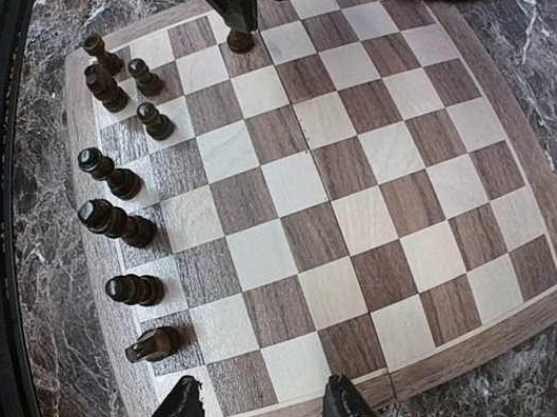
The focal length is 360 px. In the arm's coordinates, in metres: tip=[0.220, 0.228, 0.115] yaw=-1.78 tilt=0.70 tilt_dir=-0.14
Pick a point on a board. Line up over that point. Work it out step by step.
Board: at (350, 195)
Spot straight below the gripper: (274, 353)
Gap right in the image ≈ 0.041 m
Gap up in the image ≈ 0.080 m
Image right, in the arm's axes = (cos(yaw), sin(yaw)) = (cos(-1.78), sin(-1.78)) = (-0.208, -0.978)
Image up, in the arm's axes = (-sin(yaw), cos(yaw)) = (0.978, -0.208)
Move = gap right × image right + gap up × image up = 0.041 × (-0.208, -0.978) + 0.080 × (0.978, -0.208) = (0.070, -0.057) m
Goal = tip + move = (0.220, 0.228) + (0.070, -0.057) = (0.290, 0.171) m
Distance to move = √(0.070² + (-0.057)²) = 0.090 m
Already lined up (within 0.02 m)? 0.090 ≥ 0.02, so no
